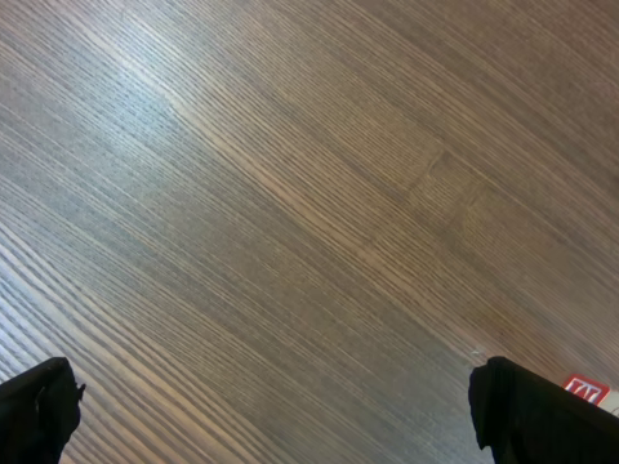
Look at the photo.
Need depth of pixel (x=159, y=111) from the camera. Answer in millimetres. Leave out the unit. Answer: 265
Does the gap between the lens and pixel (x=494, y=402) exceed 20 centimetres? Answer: no
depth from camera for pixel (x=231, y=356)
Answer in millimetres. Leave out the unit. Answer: 266
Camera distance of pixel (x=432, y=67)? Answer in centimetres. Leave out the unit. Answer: 29.2
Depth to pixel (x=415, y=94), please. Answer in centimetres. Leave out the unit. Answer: 28.9
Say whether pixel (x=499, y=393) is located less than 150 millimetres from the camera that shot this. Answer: yes
